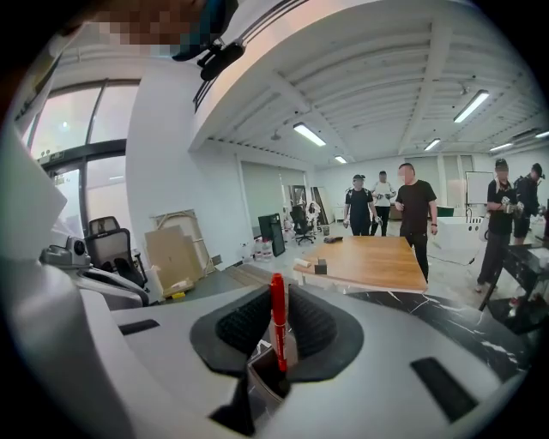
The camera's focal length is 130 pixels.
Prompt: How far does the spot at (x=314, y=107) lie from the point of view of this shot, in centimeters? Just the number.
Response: 180

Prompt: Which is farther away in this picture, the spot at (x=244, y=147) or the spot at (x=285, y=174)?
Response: spot at (x=285, y=174)

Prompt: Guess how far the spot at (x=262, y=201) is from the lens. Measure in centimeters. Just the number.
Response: 389

